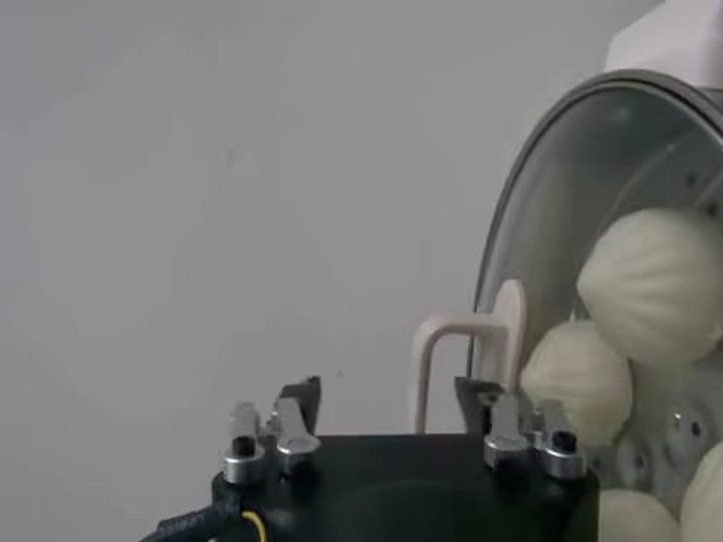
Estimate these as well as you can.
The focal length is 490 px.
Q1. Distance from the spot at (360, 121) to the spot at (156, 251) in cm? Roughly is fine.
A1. ~25 centimetres

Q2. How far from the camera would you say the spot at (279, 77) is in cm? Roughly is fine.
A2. The spot at (279, 77) sits about 51 centimetres away.

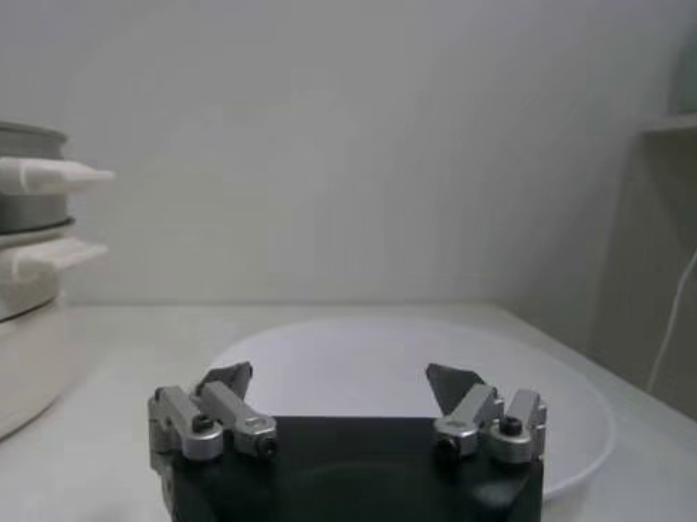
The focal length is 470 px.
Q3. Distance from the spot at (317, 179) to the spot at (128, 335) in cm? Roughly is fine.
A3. ~34 centimetres

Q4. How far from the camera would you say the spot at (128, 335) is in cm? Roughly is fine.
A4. The spot at (128, 335) sits about 57 centimetres away.

